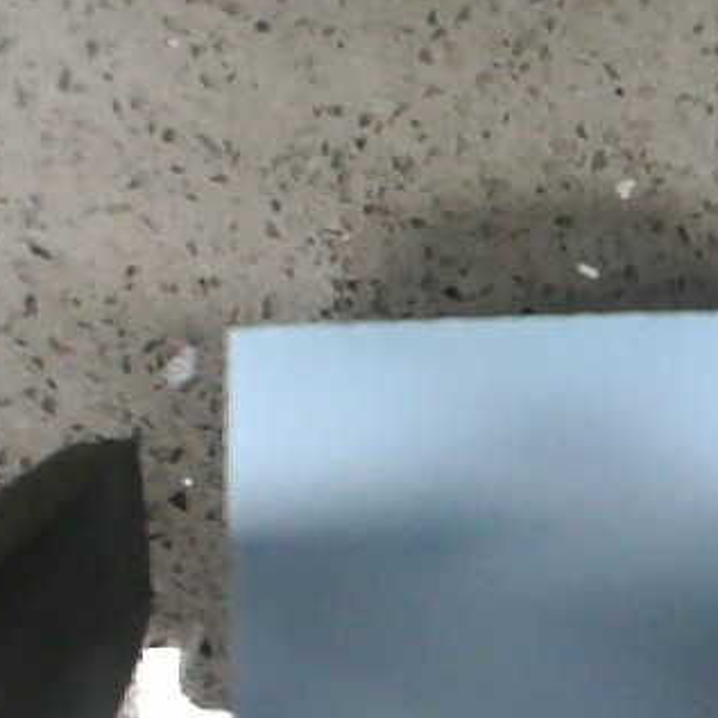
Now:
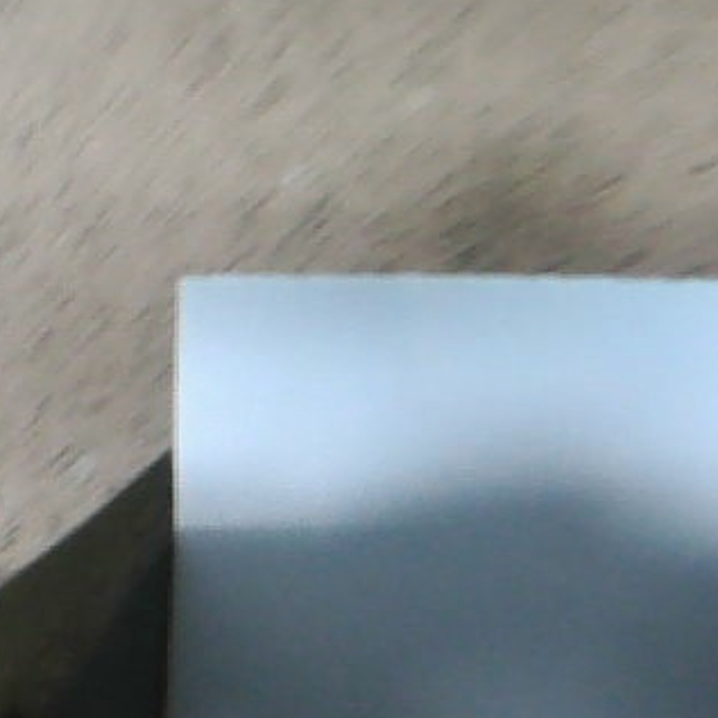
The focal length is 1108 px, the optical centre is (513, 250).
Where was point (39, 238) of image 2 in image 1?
[136, 43]
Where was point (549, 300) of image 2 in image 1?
moved
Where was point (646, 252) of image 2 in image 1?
out of view
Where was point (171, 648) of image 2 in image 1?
on the gripper
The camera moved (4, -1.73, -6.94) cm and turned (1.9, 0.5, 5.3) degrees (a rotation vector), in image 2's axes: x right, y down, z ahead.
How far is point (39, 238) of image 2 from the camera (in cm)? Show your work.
In image 1: (136, 43)
Lens distortion: small
Corrected for the turn = (136, 43) rotated by (-1.9, -0.5, -5.3) degrees = (111, 116)
Shift in y = 116 - 238 = -122 px
Pixels from centre = 116 - 250 = -134 px
Depth = (focal length · move down - pixels from centre · move ahead) / shift = (1108 · (-1.73) - (-134) · (-6.94)) / (-122) = (-1916.84 - 929.96) / (-122) = -2846.8 / (-122) = 23.3 cm
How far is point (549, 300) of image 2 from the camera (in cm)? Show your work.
In image 1: it moved, so can't triangulate
Depth by eye ≈ 10.0 cm
